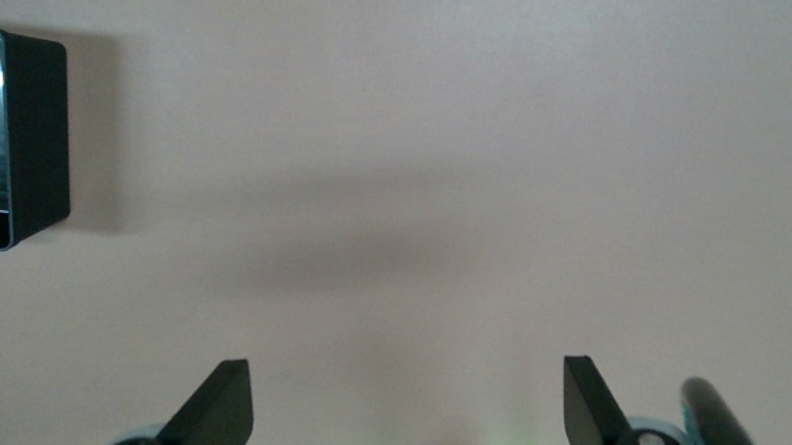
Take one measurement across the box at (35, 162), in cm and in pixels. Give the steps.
Physical size ≈ 22.2 cm
Opposite edges: (35, 39), (35, 234)
Apparent size = 234 − 39 = 195 px
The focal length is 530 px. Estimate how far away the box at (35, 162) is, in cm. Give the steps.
Distance = focal length × physical size ÷ apparent size = 530 × 22.2 ÷ 195 = 60.3 cm
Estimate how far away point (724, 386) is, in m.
0.698
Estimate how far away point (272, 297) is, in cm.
69.6
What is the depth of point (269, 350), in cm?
71.0
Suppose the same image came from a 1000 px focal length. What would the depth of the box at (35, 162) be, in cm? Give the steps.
Distance = focal length × physical size ÷ apparent size = 1000 × 22.2 ÷ 195 = 113.8 cm
